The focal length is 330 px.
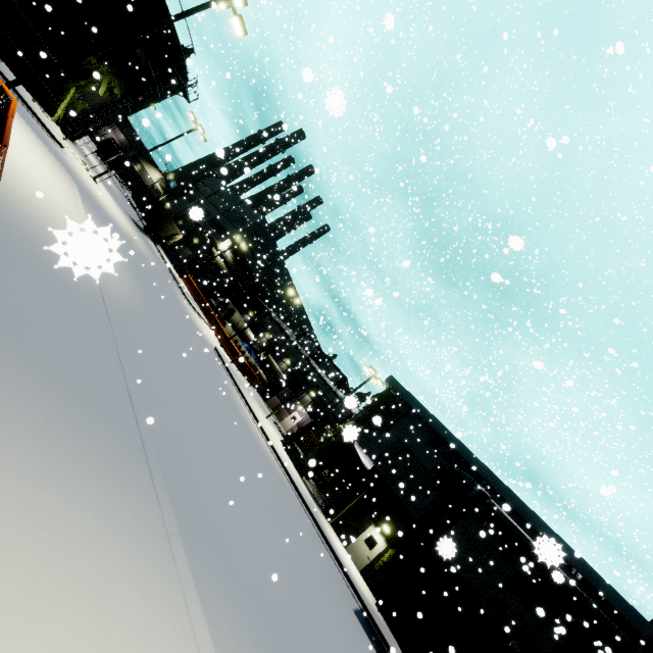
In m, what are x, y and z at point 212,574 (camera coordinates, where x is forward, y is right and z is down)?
(6.08, -2.12, 4.63)

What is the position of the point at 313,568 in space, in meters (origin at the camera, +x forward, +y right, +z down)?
(12.71, -0.50, 9.43)

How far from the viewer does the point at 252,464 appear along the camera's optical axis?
14508mm

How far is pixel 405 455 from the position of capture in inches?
966

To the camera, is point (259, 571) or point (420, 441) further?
point (420, 441)

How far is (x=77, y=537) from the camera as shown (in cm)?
356

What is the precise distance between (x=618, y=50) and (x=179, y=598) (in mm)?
7651

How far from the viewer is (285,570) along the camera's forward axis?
9.70 m

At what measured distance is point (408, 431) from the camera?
83.5 ft

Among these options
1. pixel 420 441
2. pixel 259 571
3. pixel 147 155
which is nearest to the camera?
pixel 259 571

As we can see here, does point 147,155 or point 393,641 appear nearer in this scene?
point 393,641

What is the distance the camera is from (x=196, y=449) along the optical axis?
9.42 meters

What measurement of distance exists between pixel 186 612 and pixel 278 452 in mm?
18162

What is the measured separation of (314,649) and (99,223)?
20.8 m

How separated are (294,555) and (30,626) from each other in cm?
1057

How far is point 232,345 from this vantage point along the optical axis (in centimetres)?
3597

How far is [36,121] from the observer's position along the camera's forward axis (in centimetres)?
2052

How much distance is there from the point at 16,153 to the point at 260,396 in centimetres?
3376

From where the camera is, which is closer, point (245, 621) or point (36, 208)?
point (245, 621)

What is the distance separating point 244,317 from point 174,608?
157ft

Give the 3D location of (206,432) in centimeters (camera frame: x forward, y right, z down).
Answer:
(1141, -419, 369)

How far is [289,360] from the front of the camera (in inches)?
1716

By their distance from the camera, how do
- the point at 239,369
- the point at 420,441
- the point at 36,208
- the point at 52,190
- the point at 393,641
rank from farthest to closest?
the point at 239,369 > the point at 420,441 > the point at 393,641 > the point at 52,190 > the point at 36,208
